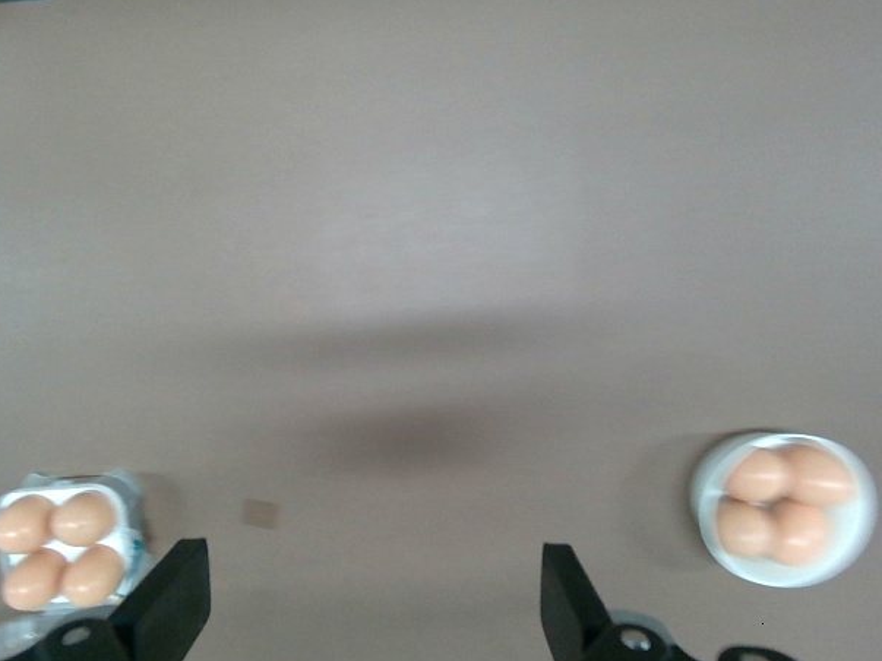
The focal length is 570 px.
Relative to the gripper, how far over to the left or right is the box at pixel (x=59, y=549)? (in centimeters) left 26.9
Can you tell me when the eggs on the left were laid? I can't tell from the photo when those eggs were laid.
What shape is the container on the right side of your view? Round
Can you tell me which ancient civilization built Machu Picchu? The Inca
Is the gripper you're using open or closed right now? Open
